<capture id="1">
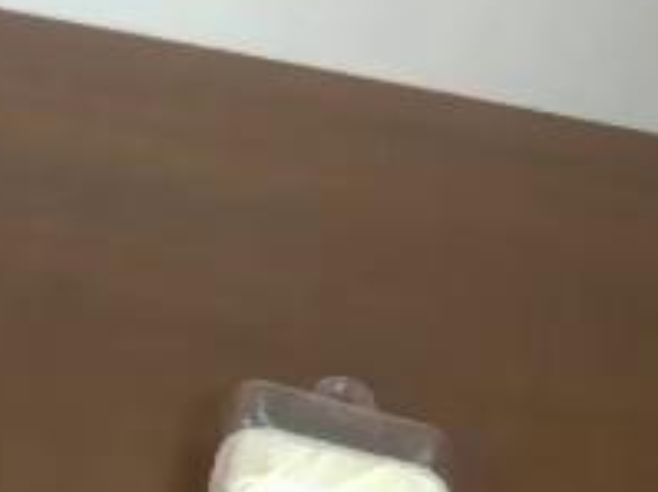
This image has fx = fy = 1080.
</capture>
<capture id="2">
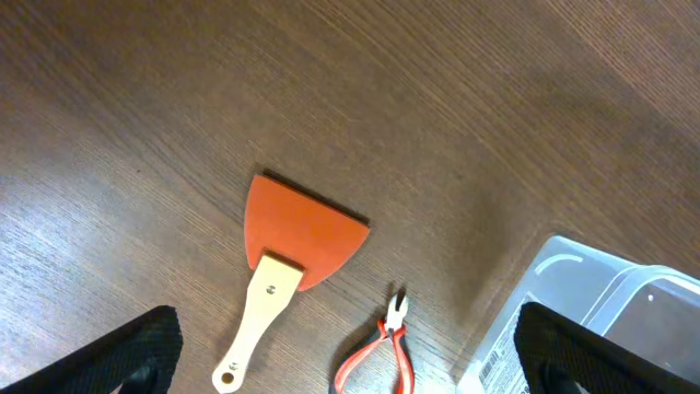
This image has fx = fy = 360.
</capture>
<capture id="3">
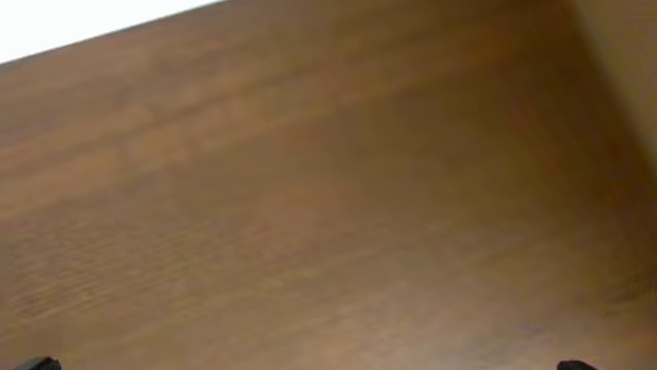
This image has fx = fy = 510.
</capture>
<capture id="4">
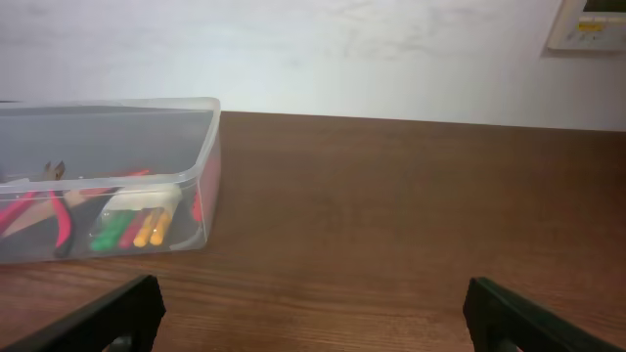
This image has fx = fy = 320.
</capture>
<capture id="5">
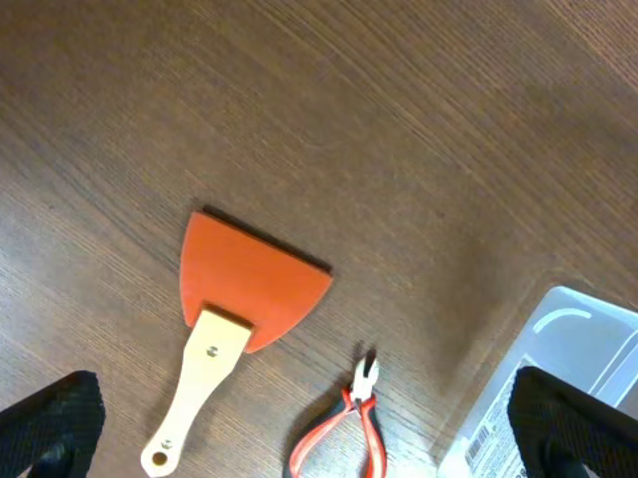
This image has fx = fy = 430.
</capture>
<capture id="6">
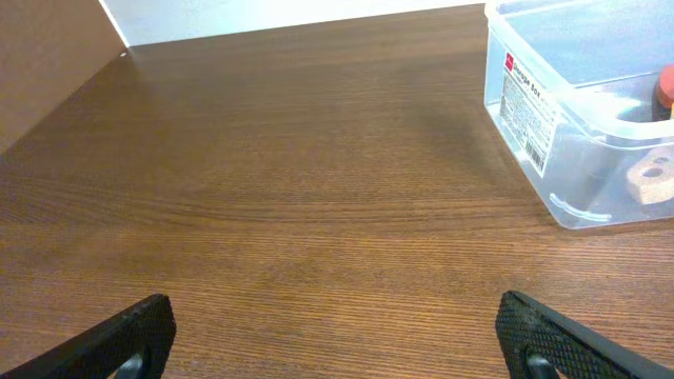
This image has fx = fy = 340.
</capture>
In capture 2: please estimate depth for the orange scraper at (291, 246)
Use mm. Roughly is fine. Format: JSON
{"estimate_mm": 277}

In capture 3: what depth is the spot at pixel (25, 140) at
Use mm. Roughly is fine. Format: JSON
{"estimate_mm": 450}

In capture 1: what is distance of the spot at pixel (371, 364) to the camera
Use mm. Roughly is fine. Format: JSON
{"estimate_mm": 406}

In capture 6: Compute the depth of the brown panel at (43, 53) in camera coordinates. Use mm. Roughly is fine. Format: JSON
{"estimate_mm": 518}

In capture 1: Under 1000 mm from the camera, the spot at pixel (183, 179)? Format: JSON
{"estimate": true}

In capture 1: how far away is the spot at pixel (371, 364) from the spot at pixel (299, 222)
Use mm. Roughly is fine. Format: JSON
{"estimate_mm": 96}

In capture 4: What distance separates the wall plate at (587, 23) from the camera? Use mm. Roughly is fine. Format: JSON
{"estimate_mm": 484}

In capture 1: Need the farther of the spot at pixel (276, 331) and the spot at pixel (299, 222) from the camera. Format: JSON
{"estimate": "spot at pixel (299, 222)"}

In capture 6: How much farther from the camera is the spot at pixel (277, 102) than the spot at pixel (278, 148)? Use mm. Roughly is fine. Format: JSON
{"estimate_mm": 64}

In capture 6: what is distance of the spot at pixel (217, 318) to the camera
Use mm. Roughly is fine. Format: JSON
{"estimate_mm": 241}

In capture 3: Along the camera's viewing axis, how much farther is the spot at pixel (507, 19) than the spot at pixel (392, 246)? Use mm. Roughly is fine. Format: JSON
{"estimate_mm": 78}

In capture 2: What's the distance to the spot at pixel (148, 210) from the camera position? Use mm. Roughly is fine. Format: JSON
{"estimate_mm": 280}

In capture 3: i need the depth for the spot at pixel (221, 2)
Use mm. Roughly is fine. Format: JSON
{"estimate_mm": 509}

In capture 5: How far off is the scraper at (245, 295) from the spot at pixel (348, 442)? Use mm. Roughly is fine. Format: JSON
{"estimate_mm": 132}

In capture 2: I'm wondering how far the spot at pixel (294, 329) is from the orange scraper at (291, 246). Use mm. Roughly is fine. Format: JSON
{"estimate_mm": 77}

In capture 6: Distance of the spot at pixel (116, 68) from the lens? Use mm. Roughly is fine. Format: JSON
{"estimate_mm": 592}

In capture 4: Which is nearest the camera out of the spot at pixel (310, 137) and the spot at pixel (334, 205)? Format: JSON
{"estimate": "spot at pixel (334, 205)"}

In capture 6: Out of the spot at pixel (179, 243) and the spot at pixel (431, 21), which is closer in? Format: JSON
{"estimate": "spot at pixel (179, 243)"}

